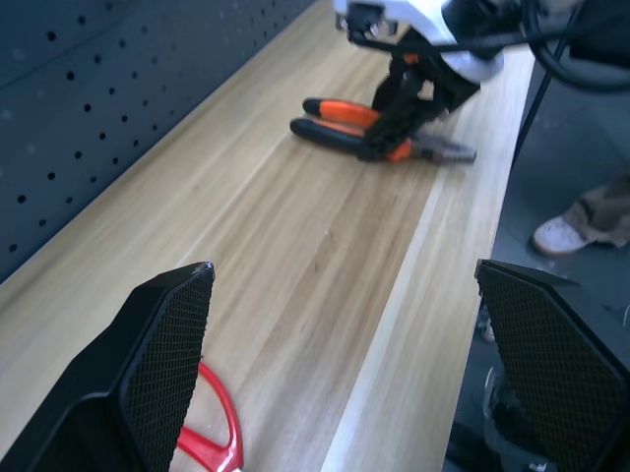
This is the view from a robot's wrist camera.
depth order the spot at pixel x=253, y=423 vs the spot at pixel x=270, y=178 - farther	The spot at pixel x=270, y=178
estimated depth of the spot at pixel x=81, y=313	0.236 meters
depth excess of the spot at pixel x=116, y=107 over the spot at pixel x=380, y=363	0.063 meters
